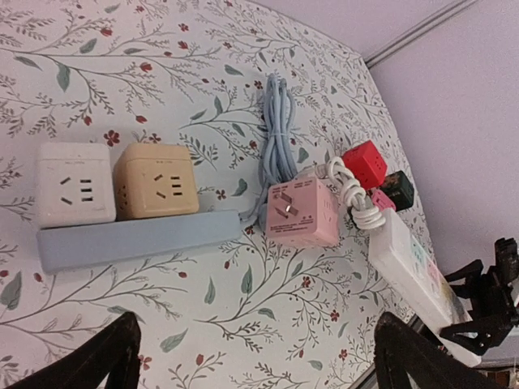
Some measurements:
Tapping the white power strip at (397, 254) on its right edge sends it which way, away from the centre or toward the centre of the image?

toward the centre

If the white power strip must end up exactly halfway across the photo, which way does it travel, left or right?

left

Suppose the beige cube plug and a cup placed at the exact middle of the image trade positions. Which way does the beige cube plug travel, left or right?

right

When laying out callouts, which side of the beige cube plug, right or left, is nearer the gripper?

right

